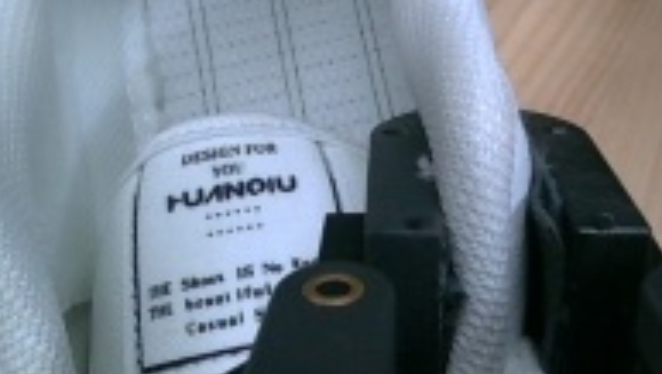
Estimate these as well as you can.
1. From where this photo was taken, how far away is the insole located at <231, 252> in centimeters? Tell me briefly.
Approximately 10.8 centimeters.
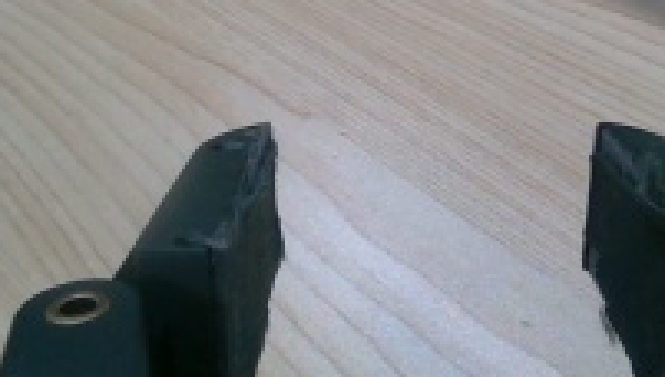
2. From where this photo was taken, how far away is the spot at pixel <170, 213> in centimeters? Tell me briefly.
Approximately 8.0 centimeters.
